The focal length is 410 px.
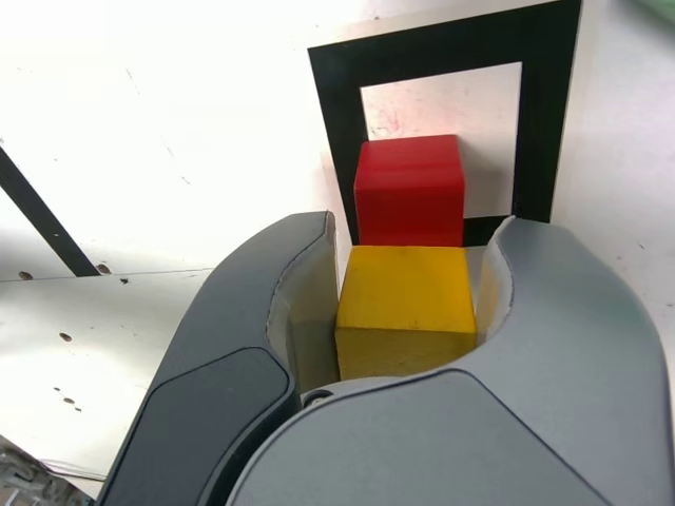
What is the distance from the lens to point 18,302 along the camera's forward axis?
30.0cm

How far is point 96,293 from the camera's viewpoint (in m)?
0.280

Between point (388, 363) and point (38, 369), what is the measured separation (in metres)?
0.380

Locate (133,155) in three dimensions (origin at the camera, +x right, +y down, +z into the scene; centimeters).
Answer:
(-10.0, -4.9, 20.3)

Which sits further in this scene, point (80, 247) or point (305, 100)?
point (80, 247)

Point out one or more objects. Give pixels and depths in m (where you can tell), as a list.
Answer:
- straight black tape strip [42, 216]: 0.239 m
- red cube [410, 190]: 0.150 m
- yellow cube [406, 306]

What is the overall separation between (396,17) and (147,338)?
0.272m

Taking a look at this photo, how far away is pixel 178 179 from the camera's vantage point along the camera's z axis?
20.9 cm

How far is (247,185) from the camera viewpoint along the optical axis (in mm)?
206

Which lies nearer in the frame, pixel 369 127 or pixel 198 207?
pixel 369 127

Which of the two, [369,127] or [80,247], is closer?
[369,127]

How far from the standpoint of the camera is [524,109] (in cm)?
16.3

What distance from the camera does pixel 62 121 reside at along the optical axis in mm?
196

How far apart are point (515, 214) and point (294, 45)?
0.124m

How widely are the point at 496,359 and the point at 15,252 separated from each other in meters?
0.308

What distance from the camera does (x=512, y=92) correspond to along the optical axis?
160mm

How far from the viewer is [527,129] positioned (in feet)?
0.552

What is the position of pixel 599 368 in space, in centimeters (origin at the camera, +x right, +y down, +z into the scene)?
(3.9, 1.7, 6.0)
